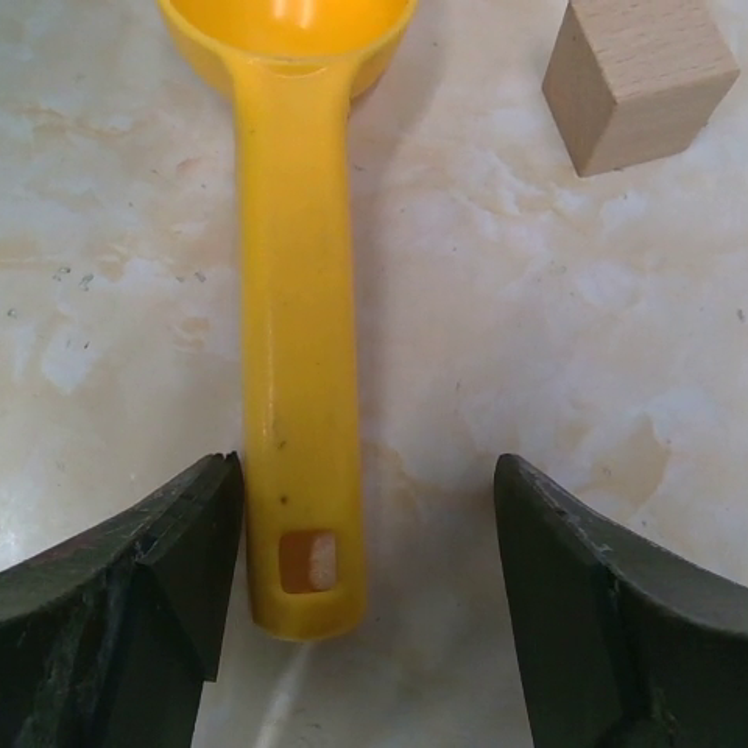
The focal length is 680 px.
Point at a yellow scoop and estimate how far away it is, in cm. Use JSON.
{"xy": [299, 312], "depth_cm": 13.3}
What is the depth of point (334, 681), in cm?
14.2
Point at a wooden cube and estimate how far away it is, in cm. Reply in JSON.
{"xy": [639, 80], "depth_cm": 14.6}
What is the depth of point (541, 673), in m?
0.109
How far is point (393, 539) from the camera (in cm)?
14.9
